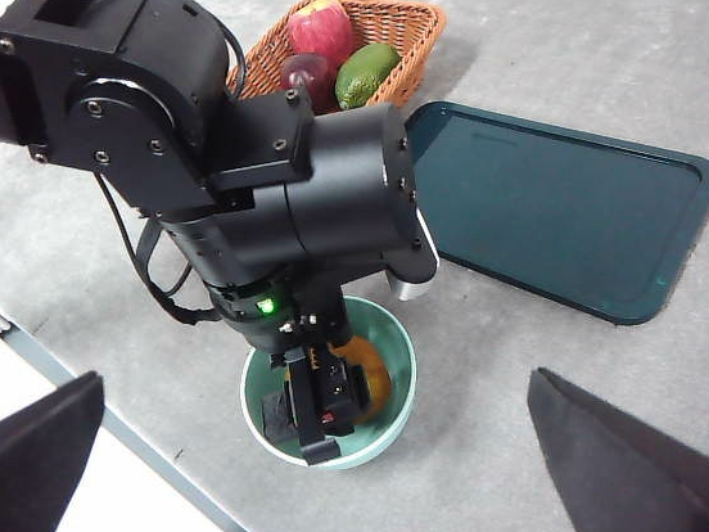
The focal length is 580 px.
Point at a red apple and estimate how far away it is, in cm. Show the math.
Location: (319, 28)
Edge pixels: (294, 49), (349, 22)
Size in pixels = √((349 − 294)² + (49 − 22)²) = 61 px
Real size ≈ 6.4 cm
Distance from the camera = focal length × real size ÷ size in pixels = 580 × 6.4 ÷ 61 = 60.9 cm
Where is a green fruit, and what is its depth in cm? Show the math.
Location: (370, 64)
Edge pixels: (338, 103), (387, 45)
Size in pixels = √((387 − 338)² + (103 − 45)²) = 76 px
Real size ≈ 7.3 cm
Distance from the camera = focal length × real size ÷ size in pixels = 580 × 7.3 ÷ 76 = 55.7 cm
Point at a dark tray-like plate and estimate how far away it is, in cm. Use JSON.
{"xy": [583, 219], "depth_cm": 45.2}
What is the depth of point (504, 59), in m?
0.60
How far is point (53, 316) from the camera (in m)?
0.56
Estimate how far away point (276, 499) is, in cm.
39.6
